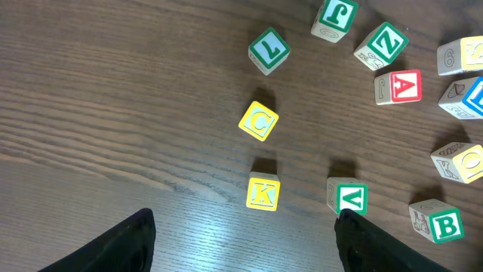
what's the forward distance to the yellow cube at (260, 118) from the fingertips along the tool axis
A. 148 mm
B. 103 mm
C. 71 mm
D. 213 mm

A

left or right for the block at (436, 221)
A. left
B. right

B

how far forward along the gripper's axis is the block at (436, 221) relative to the finger tips
A. 106 mm
B. 148 mm

A

For alignment with the yellow cube at (260, 118), is a left correction of the hand required?
A. Yes
B. No

B

